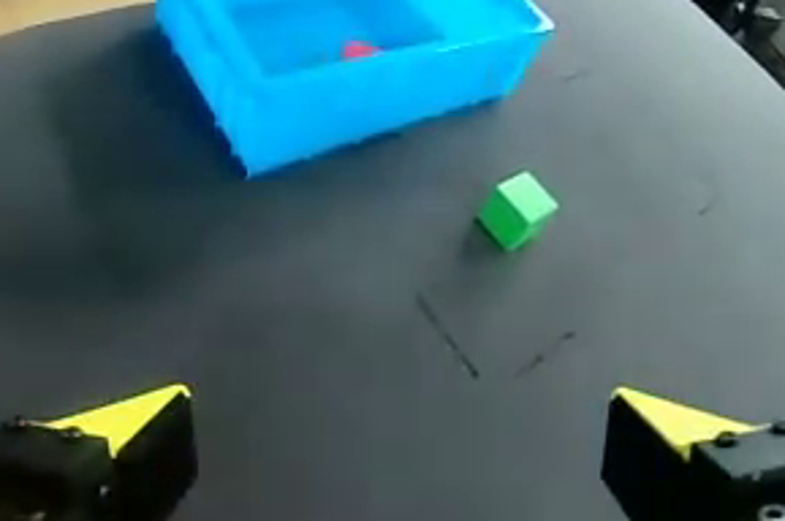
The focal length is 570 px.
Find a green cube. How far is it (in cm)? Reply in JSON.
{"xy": [520, 204], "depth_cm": 31.4}
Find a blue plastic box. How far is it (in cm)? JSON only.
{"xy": [327, 28], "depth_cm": 41.0}
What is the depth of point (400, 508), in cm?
21.5
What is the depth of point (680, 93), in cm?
53.3
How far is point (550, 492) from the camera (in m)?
0.238
